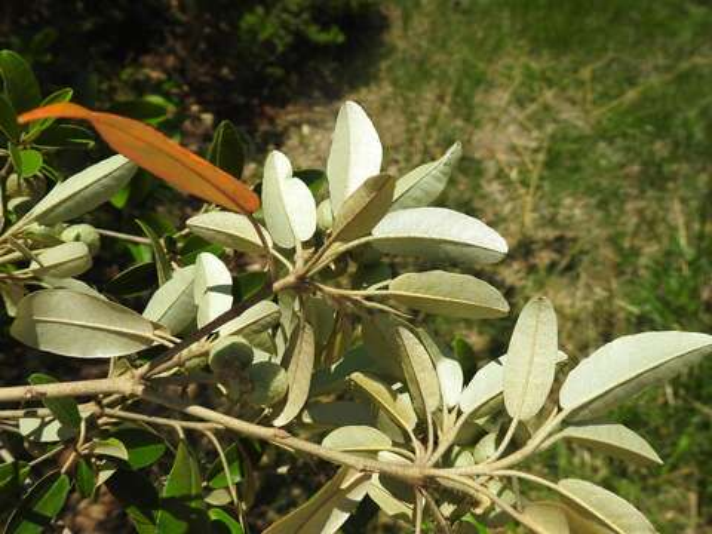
nearest to cam (the green fruit capsule seen at 267,383|the orange leaf seen at 157,156)	The orange leaf.
the green leaf seen at 79,325 distance from viewpoint	24.2 cm.
the green leaf seen at 79,325 to the orange leaf seen at 157,156 dist	5.8 cm.
real length of the green leaf seen at 79,325	2.7 cm.
